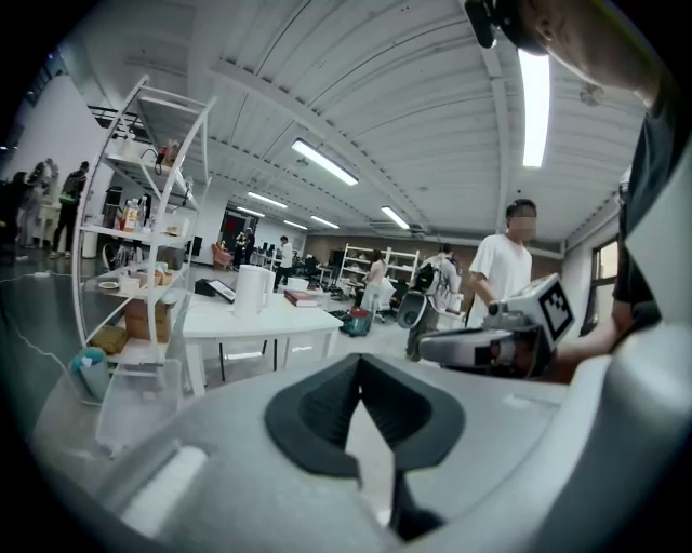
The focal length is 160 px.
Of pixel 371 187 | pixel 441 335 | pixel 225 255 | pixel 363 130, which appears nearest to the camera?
pixel 441 335

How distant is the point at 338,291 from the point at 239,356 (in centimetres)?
426.6

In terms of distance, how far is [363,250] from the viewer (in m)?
5.06

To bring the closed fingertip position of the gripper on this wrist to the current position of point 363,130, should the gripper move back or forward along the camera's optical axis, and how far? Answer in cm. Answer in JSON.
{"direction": "forward", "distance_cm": 162.5}

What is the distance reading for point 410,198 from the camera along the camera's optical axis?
3294mm

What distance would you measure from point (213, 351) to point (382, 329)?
2815 mm

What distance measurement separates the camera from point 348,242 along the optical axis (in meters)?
5.55

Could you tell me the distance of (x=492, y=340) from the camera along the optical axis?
131 millimetres

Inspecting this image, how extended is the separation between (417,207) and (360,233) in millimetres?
2250

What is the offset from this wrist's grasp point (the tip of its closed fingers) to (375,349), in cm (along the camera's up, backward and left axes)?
(-108.2, -218.4, -32.1)

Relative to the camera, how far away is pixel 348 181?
2.55m

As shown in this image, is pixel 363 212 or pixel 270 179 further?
pixel 363 212

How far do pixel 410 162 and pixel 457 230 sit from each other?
3003mm

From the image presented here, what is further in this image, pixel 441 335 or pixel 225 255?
pixel 225 255

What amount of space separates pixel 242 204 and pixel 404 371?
673.8 centimetres

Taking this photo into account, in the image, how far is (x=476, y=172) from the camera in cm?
183.9

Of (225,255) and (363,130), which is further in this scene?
(225,255)

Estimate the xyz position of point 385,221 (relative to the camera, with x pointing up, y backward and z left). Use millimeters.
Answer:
(1676, -5101, -1030)

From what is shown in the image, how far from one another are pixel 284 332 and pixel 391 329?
297.8 cm

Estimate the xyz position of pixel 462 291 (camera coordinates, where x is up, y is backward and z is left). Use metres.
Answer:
(-0.469, -3.871, -2.885)

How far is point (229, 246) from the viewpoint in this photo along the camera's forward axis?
5070 millimetres

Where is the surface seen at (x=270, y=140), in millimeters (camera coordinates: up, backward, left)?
(2271, -2154, 1413)

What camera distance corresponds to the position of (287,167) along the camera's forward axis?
3049 millimetres

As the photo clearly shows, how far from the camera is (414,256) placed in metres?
4.52

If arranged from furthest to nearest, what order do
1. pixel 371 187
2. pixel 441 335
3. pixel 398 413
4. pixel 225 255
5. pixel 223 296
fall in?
1. pixel 225 255
2. pixel 371 187
3. pixel 223 296
4. pixel 441 335
5. pixel 398 413

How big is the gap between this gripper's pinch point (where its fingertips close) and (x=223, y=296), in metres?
0.98

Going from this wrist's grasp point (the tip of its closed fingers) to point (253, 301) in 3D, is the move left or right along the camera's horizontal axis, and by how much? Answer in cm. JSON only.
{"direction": "left", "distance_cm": 46.7}
